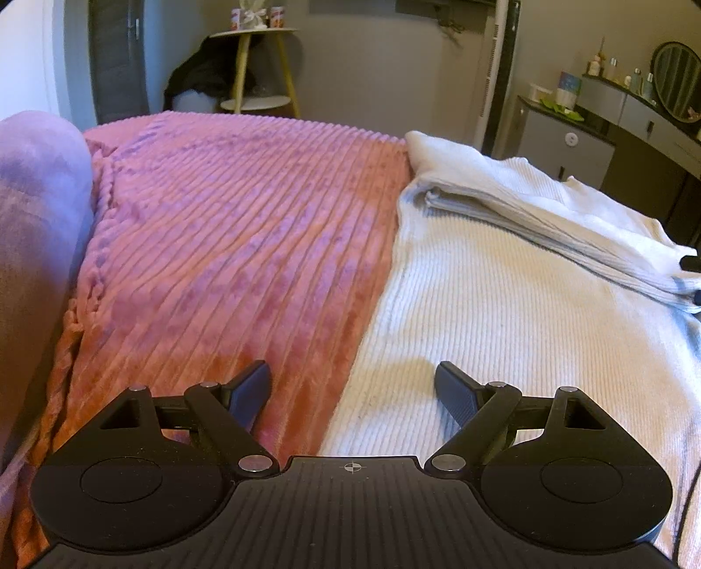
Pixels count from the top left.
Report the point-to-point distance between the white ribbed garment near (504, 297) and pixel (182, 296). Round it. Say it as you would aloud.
Twenty centimetres
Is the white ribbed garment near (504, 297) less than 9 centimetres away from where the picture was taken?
No
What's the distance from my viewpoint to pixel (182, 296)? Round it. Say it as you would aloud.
Eighteen centimetres
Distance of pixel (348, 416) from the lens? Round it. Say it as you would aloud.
Thirteen centimetres
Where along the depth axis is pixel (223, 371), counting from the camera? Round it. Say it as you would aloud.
Fifteen centimetres
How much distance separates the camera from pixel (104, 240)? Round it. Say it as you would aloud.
Twenty-one centimetres
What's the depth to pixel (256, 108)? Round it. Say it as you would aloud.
One hundred forty centimetres
